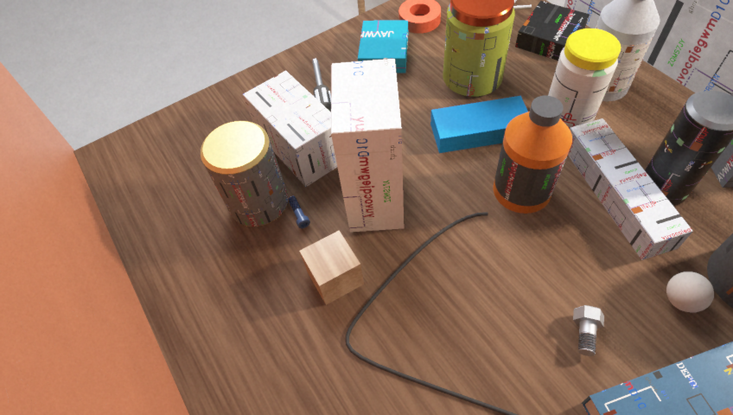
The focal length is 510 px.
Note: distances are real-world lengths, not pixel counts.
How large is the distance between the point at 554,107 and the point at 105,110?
6.336 feet

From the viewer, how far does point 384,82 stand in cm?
48.6

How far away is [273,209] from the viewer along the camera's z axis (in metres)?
0.59

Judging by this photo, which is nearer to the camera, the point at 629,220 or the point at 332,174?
the point at 629,220

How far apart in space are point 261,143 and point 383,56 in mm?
274

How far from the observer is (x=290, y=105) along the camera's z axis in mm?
618

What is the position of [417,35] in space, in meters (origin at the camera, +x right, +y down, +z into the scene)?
(0.078, -0.266, 0.787)

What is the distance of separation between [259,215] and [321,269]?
0.12m

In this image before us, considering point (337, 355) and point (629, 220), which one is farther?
point (629, 220)

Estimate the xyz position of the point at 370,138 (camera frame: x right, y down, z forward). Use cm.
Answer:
(0.4, -6.3, 46.2)

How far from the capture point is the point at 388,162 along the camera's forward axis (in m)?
0.49

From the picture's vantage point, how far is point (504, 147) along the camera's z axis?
542 mm

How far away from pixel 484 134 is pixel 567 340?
0.863ft

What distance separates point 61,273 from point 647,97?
27.65 inches

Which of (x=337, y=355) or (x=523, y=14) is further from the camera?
(x=523, y=14)

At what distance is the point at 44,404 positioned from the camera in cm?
24.7

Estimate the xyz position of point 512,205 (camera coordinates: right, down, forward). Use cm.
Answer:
(16.8, -0.2, 58.7)

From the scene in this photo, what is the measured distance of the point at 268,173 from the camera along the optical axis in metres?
0.55

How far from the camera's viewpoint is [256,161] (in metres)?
0.53

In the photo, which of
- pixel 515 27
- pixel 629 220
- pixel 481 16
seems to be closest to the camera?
pixel 629 220

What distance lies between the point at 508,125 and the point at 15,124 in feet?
1.62

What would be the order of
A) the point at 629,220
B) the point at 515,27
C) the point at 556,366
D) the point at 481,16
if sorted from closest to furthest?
the point at 556,366
the point at 629,220
the point at 481,16
the point at 515,27

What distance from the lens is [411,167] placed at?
64.2cm
